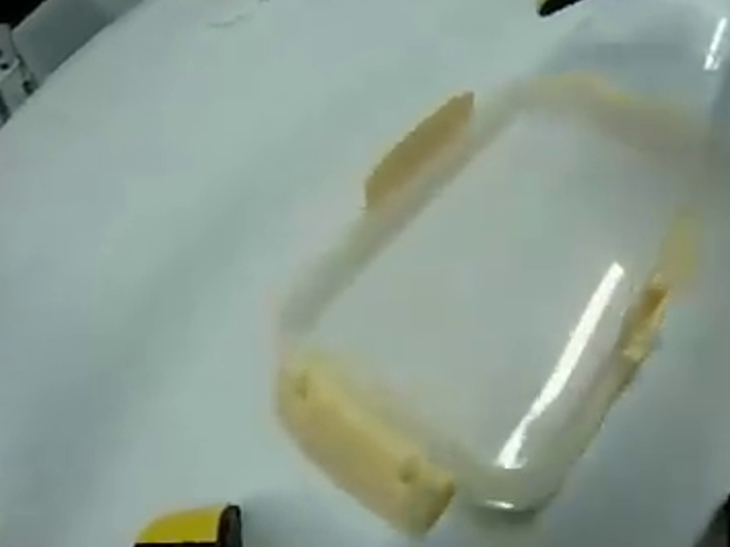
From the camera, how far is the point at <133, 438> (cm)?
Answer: About 15.3 cm from the camera.
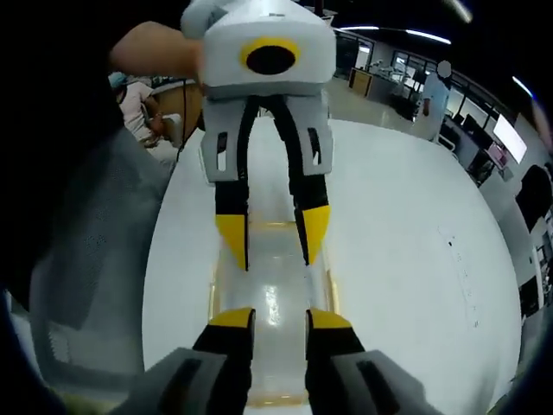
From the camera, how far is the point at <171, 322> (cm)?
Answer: About 18.4 cm from the camera.
